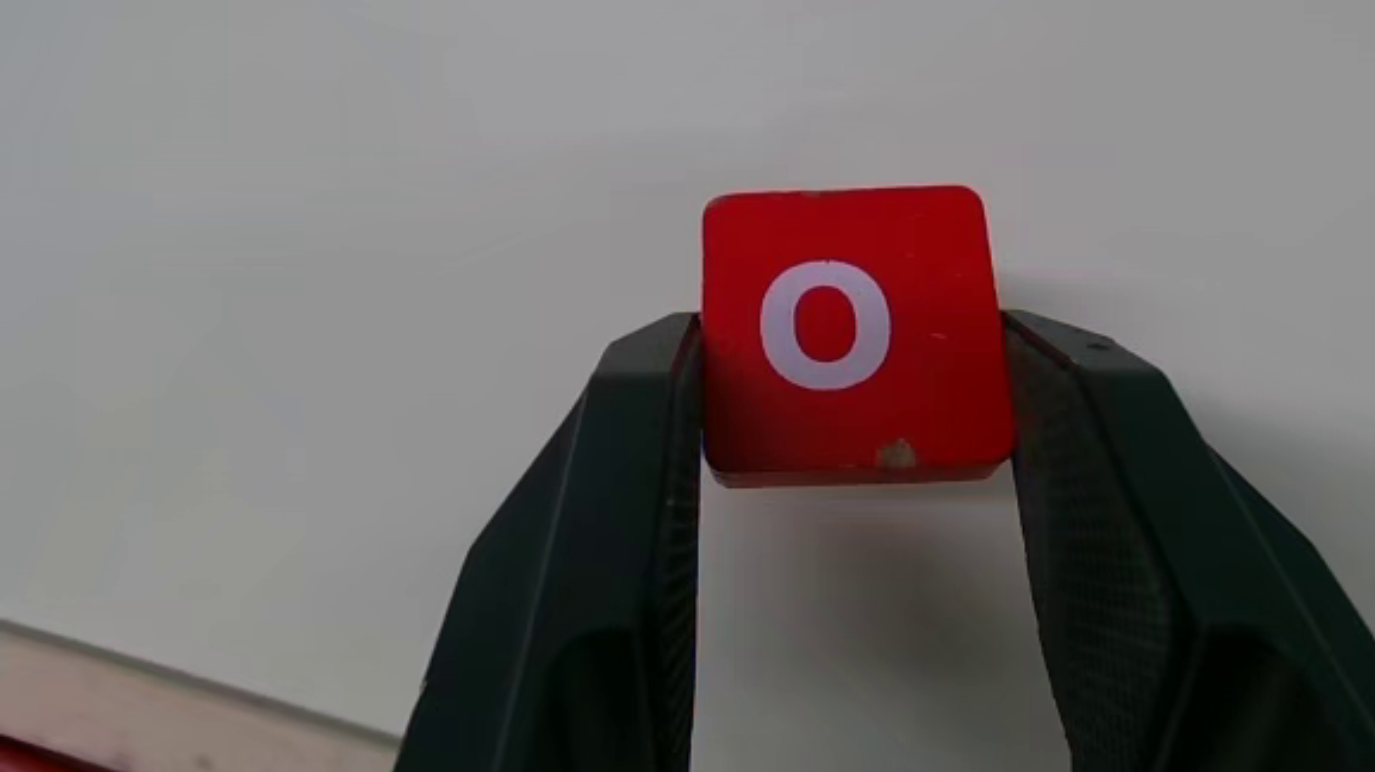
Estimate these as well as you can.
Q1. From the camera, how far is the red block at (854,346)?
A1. Looks like 9.5 cm.

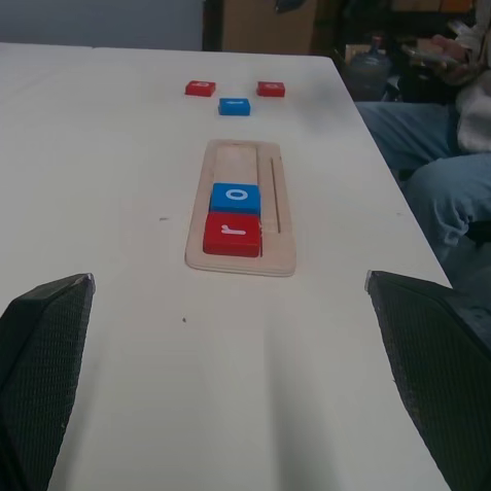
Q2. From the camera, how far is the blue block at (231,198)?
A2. Looks like 26.5 cm.

